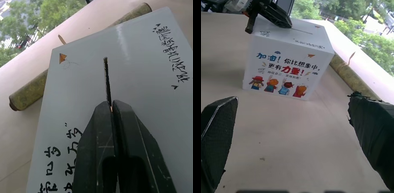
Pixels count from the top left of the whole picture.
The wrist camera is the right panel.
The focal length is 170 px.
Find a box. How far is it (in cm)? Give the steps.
Location: (287, 59)
Edges: (247, 49), (328, 64)
Size in pixels = √((328 - 247)² + (64 - 49)²) = 82 px
Physical size ≈ 17.4 cm
Depth = focal length · physical size / size in pixels = 170 · 17.4 / 82 = 36.1 cm
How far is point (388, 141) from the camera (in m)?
0.068
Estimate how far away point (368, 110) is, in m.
0.083
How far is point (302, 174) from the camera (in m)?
0.287
